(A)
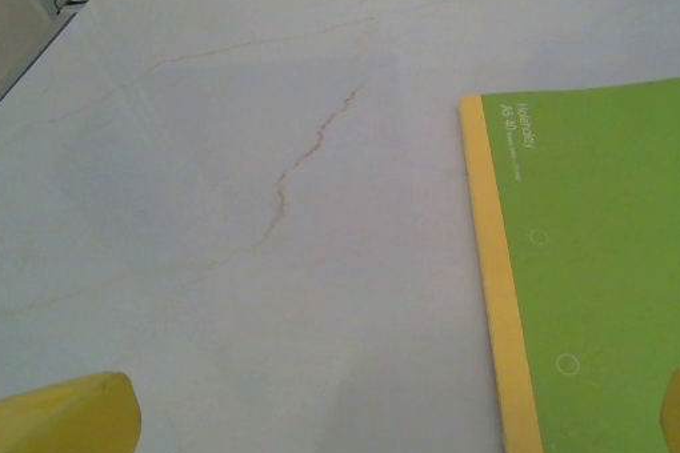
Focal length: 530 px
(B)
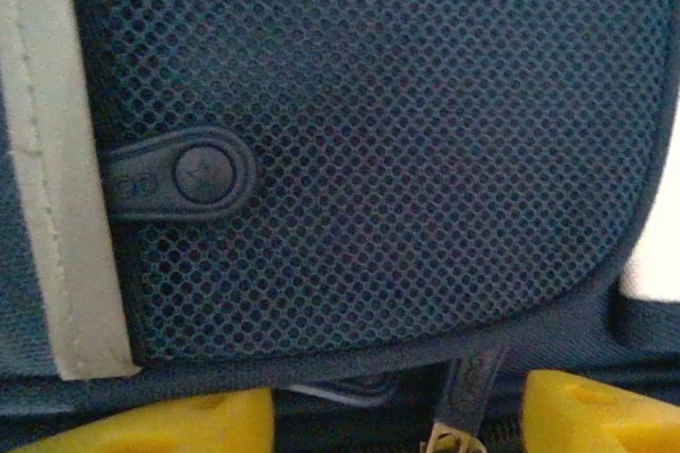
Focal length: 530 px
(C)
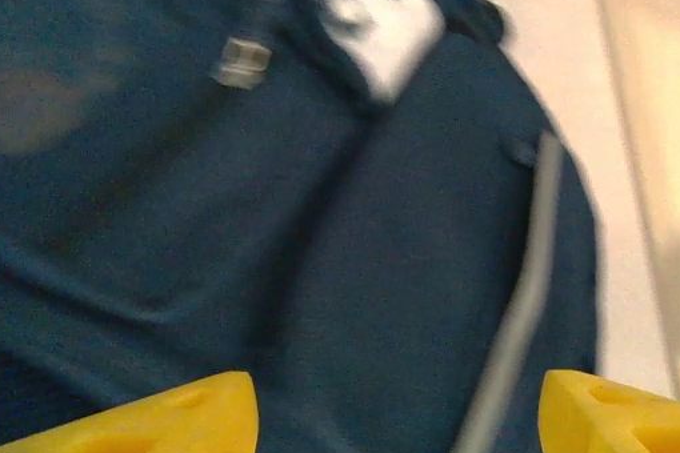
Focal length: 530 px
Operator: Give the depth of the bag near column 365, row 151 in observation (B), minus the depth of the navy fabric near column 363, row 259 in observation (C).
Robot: -13.4 cm
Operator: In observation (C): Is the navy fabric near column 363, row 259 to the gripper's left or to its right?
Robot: Left
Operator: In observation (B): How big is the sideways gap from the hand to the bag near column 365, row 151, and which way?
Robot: Left by 0.5 cm
